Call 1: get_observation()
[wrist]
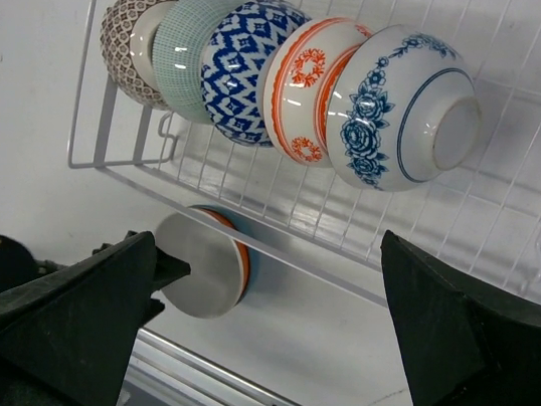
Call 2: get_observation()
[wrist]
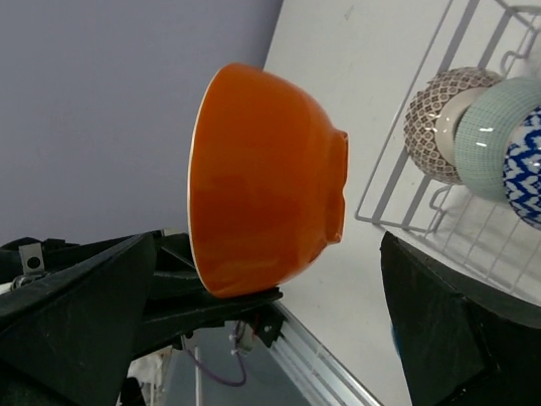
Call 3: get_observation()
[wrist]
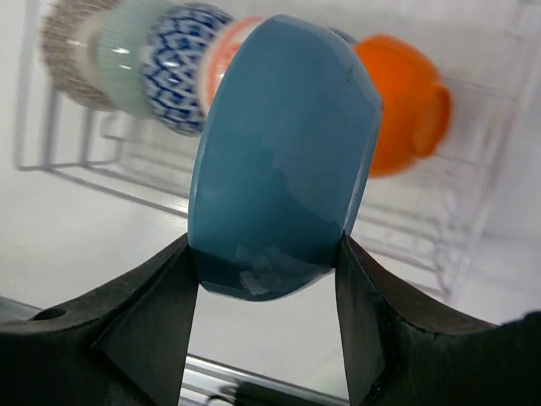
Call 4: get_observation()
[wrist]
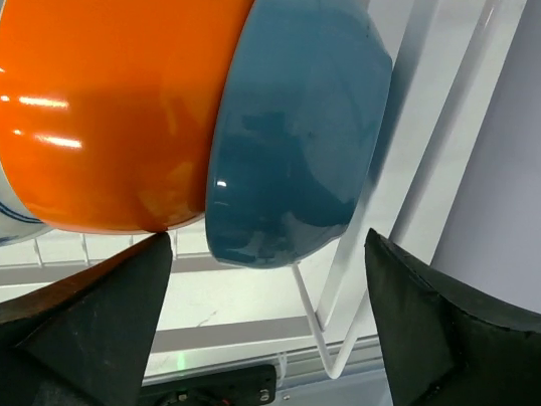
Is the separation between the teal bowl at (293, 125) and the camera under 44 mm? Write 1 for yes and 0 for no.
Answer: 0
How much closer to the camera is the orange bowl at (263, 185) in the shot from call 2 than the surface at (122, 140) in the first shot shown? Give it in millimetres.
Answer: 351
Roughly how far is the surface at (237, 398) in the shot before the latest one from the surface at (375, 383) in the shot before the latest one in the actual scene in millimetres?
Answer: 467
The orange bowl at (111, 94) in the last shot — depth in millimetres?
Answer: 93
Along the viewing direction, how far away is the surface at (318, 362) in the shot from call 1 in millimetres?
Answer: 432
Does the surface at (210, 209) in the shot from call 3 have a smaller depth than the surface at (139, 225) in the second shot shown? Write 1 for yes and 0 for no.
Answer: 1
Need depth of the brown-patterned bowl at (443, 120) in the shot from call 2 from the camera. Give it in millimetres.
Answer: 343
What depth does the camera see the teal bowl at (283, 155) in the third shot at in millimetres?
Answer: 116
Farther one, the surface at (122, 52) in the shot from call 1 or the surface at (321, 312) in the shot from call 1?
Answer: surface at (321, 312) in the shot from call 1
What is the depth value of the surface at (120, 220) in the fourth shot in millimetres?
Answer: 113
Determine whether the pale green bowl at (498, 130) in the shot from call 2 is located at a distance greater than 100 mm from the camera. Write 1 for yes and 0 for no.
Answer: 1
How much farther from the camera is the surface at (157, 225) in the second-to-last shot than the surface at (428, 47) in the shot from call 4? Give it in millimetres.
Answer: 246
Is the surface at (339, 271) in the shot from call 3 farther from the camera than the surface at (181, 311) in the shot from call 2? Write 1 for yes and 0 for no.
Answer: 0
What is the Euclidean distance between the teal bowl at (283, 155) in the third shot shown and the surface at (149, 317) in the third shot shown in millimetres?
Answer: 57
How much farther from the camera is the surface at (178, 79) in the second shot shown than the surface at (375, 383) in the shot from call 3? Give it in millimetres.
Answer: 787
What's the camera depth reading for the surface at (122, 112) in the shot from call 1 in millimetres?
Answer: 497
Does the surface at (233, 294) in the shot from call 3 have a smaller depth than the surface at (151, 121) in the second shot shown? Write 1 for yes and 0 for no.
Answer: 1
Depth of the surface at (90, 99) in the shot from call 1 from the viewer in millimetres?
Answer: 518
